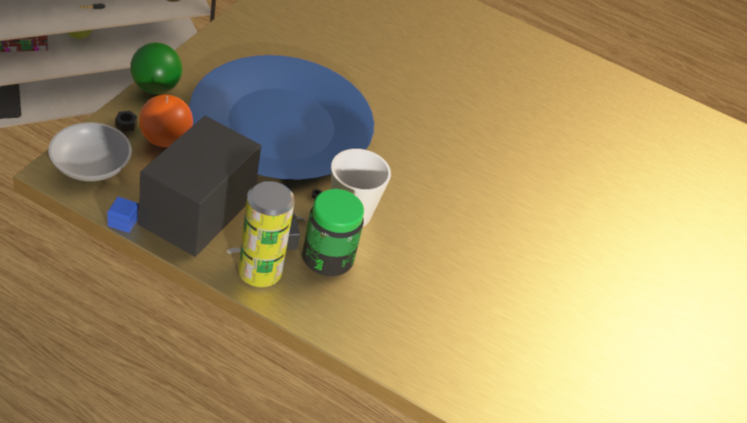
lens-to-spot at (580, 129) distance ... 1.55 metres
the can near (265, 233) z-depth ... 1.17 metres
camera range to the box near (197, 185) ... 1.21 metres
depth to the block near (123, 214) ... 1.24 metres
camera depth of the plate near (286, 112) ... 1.46 metres
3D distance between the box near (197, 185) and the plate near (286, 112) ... 0.29 metres
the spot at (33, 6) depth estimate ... 2.45 metres
